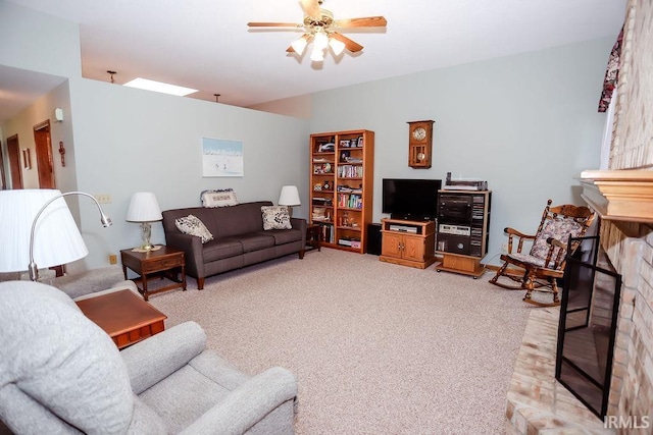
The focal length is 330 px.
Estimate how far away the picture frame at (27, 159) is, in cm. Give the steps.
Endpoints: (26, 147), (29, 169)
Actual span ≈ 36.7 cm
Span in pixels = √((29 − 26)² + (169 − 147)²) = 22 px
Distance = focal length × actual span / span in pixels = 330 × 36.7 / 22 = 550.5 cm
